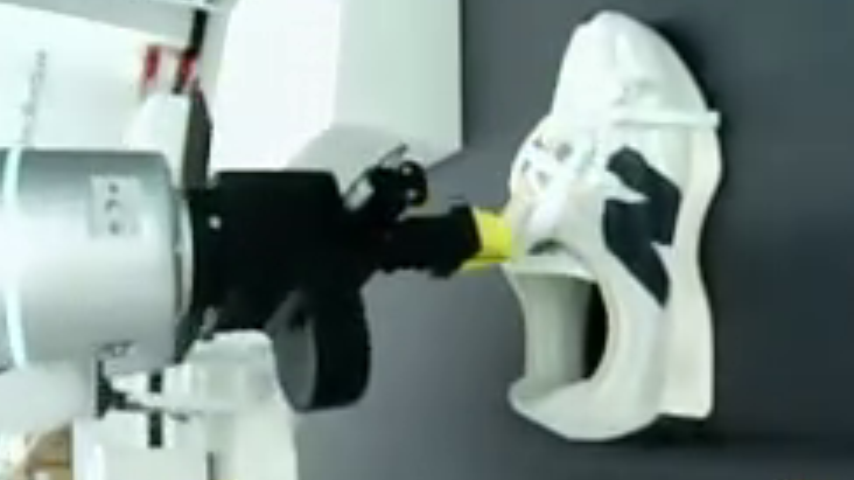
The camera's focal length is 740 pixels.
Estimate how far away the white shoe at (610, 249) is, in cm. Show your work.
Real span ≈ 27.4 cm
Edges: (604, 440), (618, 17)
Span in pixels = √((618 - 604)² + (440 - 17)²) = 423 px
Depth = focal length · real span / span in pixels = 740 · 27.4 / 423 = 47.9 cm
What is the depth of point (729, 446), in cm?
43.5
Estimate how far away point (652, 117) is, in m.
0.450
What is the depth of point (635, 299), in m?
0.427
